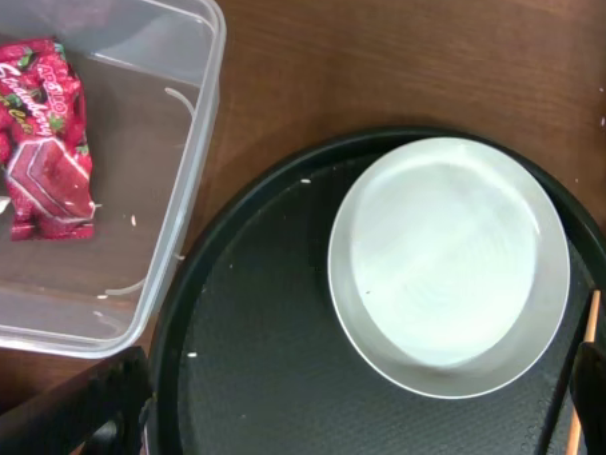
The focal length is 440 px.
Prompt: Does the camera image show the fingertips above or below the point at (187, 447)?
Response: The fingertips appear above the point at (187, 447) in the camera image.

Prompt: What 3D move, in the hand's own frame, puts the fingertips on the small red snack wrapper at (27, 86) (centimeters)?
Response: Looks like 21.7 centimetres to the left, 2.6 centimetres up and 21.3 centimetres forward.

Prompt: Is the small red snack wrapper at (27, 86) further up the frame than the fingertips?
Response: Yes.

